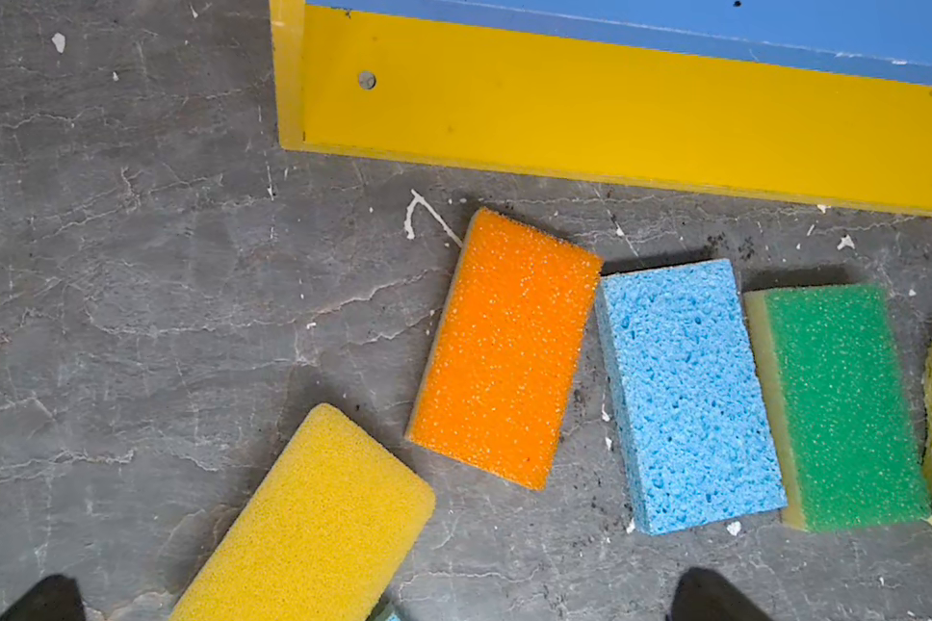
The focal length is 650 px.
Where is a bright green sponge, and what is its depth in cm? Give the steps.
Location: (821, 337)
Edges: (768, 418), (903, 393)
Span in the image = √((903 − 768)² + (418 − 393)²) = 137 px
Physical span ≈ 7.4 cm
Distance from the camera = focal length × physical span ÷ span in the image = 650 × 7.4 ÷ 137 = 35.1 cm
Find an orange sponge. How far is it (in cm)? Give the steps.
Location: (507, 345)
Edges: (473, 465), (544, 234)
Span in the image = √((544 − 473)² + (465 − 234)²) = 242 px
Physical span ≈ 11.3 cm
Distance from the camera = focal length × physical span ÷ span in the image = 650 × 11.3 ÷ 242 = 30.4 cm
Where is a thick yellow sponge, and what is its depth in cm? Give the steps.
Location: (276, 606)
Edges: (235, 522), (369, 614)
Span in the image = √((369 − 235)² + (614 − 522)²) = 163 px
Physical span ≈ 6.9 cm
Distance from the camera = focal length × physical span ÷ span in the image = 650 × 6.9 ÷ 163 = 27.5 cm
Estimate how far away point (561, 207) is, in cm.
35.8
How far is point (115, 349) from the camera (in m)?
0.314
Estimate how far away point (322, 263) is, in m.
0.335
